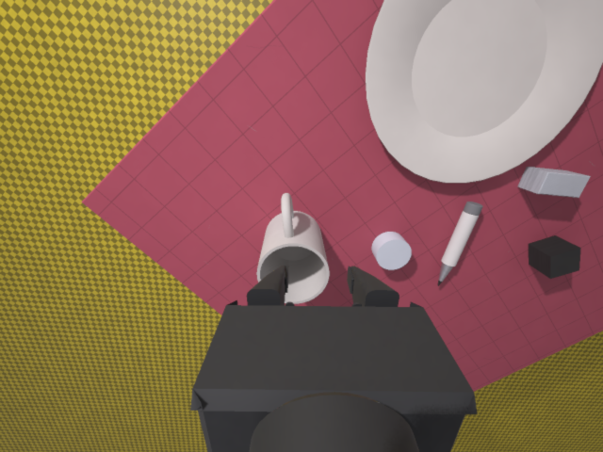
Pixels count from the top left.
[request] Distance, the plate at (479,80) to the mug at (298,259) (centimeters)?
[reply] 28.6 cm
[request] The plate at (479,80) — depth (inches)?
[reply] 11.0 in
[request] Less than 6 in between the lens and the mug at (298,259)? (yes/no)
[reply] No
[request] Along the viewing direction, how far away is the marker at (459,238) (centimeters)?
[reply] 34.1 cm
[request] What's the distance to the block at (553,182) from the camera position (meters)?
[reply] 0.298 m
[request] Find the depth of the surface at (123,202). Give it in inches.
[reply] 12.9 in
